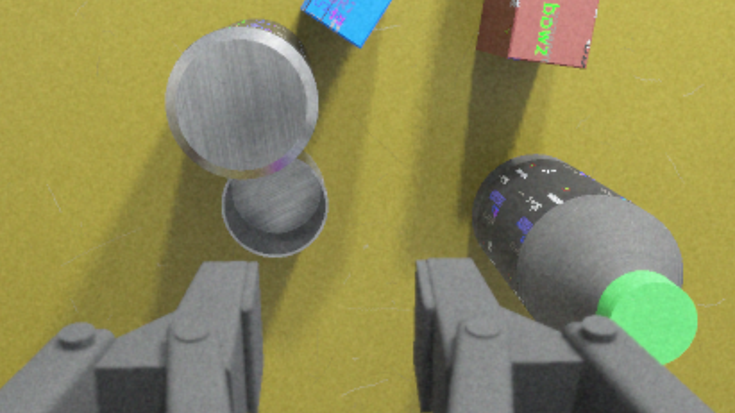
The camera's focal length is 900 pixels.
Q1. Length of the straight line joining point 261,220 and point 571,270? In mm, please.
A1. approx. 170mm

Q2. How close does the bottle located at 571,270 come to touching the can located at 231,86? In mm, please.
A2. approx. 98mm

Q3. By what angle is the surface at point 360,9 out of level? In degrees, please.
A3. approx. 0°

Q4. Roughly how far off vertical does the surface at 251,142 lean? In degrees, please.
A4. approx. 90°

